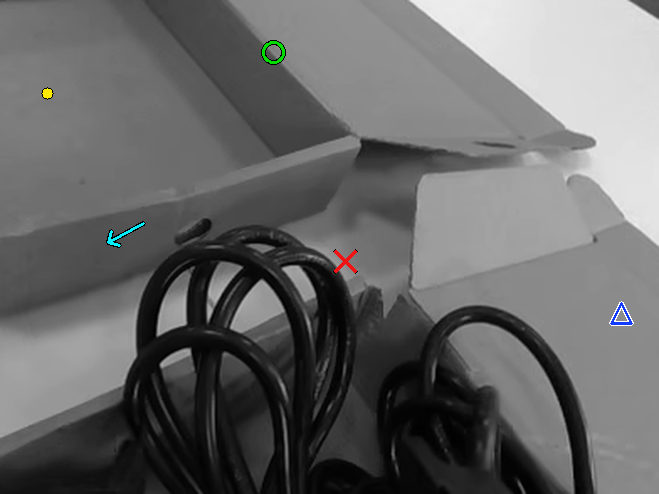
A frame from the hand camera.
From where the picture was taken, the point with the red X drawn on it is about 341 millimetres away.
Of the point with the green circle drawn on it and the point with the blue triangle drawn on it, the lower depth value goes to the point with the blue triangle drawn on it.
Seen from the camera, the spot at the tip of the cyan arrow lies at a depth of 261 millimetres.
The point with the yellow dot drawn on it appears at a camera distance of 356 millimetres.
